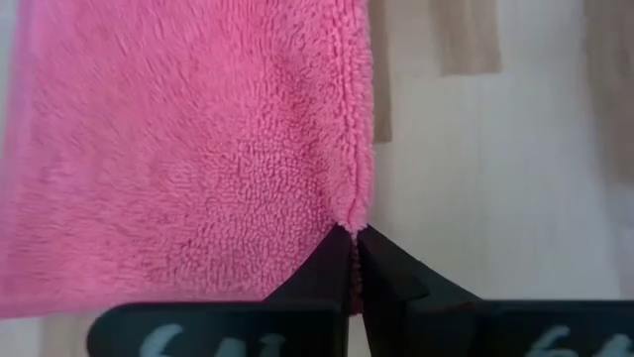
the spot at (603,176) range from camera (centimetres): 11
the spot at (291,120) camera depth (centimetres): 12
depth of the spot at (53,313) (centimetres): 12
the spot at (355,270) distance from viewpoint (centimetres): 9
range to the spot at (459,155) (centimetres): 12
depth to the spot at (212,143) (centimetres): 12
the spot at (355,270) ↔ the spot at (459,155) distance (centimetres): 6
the spot at (30,23) z distance from camera (centimetres): 13
